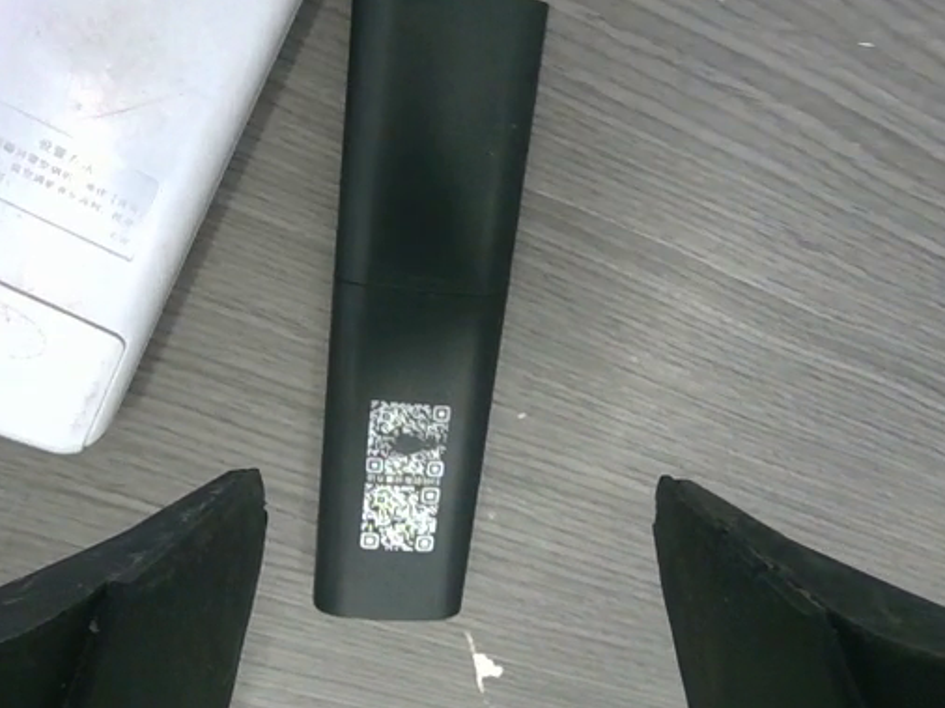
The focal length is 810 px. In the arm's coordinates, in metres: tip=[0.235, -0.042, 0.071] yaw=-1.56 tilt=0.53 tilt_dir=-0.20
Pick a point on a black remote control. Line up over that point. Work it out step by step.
Black remote control: pixel (426, 283)
Where the gripper would land: (432, 409)
Offset right in the picture ~ -0.002 m
Offset up in the picture ~ 0.030 m
Picture right, in the arm's axes = (cos(yaw), sin(yaw)) = (cos(-1.56), sin(-1.56)) = (0.011, -1.000)
Picture up, in the arm's axes = (-sin(yaw), cos(yaw)) = (1.000, 0.011)
Move = offset right * picture right + offset up * picture up = -0.002 * (0.011, -1.000) + 0.030 * (1.000, 0.011) = (0.030, 0.002) m
New position = tip + move = (0.235, -0.042) + (0.030, 0.002) = (0.265, -0.040) m
Length of the move = sqrt(0.030**2 + 0.002**2) = 0.030 m
Already lined up (within 0.02 m)? 0.030 >= 0.02, so no
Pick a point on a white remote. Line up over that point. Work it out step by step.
White remote: pixel (81, 170)
Where the gripper would land: (432, 409)
Offset right in the picture ~ -0.070 m
Offset up in the picture ~ 0.055 m
Picture right, in the arm's axes = (cos(yaw), sin(yaw)) = (cos(-1.56), sin(-1.56)) = (0.011, -1.000)
Picture up, in the arm's axes = (-sin(yaw), cos(yaw)) = (1.000, 0.011)
Move = offset right * picture right + offset up * picture up = -0.070 * (0.011, -1.000) + 0.055 * (1.000, 0.011) = (0.054, 0.071) m
New position = tip + move = (0.235, -0.042) + (0.054, 0.071) = (0.289, 0.029) m
Length of the move = sqrt(0.054**2 + 0.071**2) = 0.089 m
Already lined up (within 0.02 m)? 0.089 >= 0.02, so no
